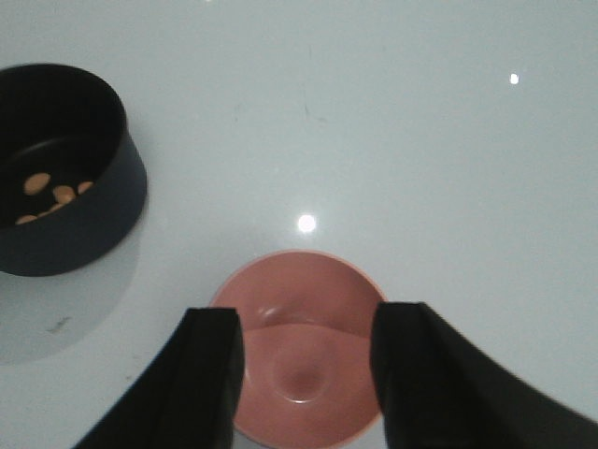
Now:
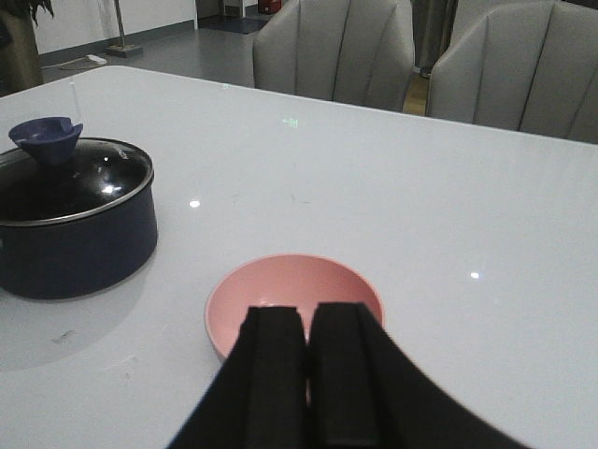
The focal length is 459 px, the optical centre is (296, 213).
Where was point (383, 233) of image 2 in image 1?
[411, 170]
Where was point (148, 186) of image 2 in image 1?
[122, 151]
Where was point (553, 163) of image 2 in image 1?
out of view
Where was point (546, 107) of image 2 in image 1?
out of view
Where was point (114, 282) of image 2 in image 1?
[105, 252]
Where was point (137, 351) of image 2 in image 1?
[137, 344]
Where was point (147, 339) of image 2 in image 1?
[146, 328]
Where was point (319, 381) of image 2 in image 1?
on the gripper
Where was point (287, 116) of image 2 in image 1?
out of view
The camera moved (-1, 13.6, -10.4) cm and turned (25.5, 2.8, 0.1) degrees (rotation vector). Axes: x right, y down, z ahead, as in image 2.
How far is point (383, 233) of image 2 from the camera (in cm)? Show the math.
In image 1: (411, 170)
Lens distortion: small
Corrected for the turn = (411, 170) rotated by (-25.5, -2.8, -0.1) degrees = (393, 381)
Parallax in y = 381 - 233 = 148 px
Pixels from centre = 381 - 213 = 168 px
Depth = (focal length * move down - pixels from centre * move ahead) / parallax = (459 * 13.6 - 168 * (-10.4)) / 148 = (6242.4 - (-1747.2)) / 148 = 7989.6 / 148 = 54.0 cm
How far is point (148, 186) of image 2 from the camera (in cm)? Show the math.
In image 1: (122, 151)
Lens distortion: small
Corrected for the turn = (122, 151) rotated by (-25.5, -2.8, -0.1) degrees = (88, 362)
Parallax in y = 362 - 186 = 176 px
Pixels from centre = 362 - 213 = 149 px
Depth = (focal length * move down - pixels from centre * move ahead) / parallax = (459 * 13.6 - 149 * (-10.4)) / 176 = (6242.4 - (-1549.6)) / 176 = 7792 / 176 = 44.3 cm
